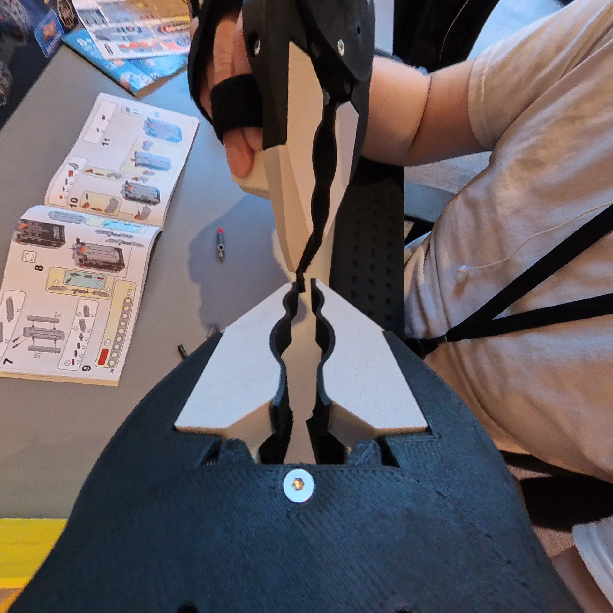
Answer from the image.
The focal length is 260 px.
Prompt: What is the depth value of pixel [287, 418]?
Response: Estimated at 27.9 centimeters.

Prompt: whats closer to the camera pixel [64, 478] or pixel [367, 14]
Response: Pixel [367, 14], by the look of it.

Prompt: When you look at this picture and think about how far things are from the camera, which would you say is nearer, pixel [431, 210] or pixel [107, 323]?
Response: Going with pixel [107, 323].

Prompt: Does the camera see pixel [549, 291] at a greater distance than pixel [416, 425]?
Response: yes

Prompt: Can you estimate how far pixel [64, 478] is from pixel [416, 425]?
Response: I'd say 31.5 centimeters.

